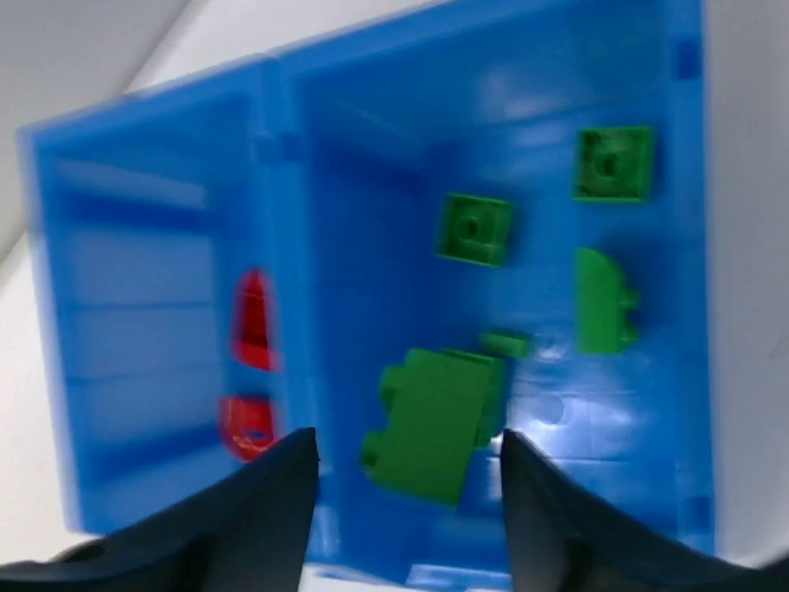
(1) How about the green brick at (614, 154), does it exceed 1.8 cm across? (Y/N)
Solution: Y.
(2) Work out how far the green brick at (614, 154) is from the camera's viewpoint. I need it in cm.
Solution: 27.5
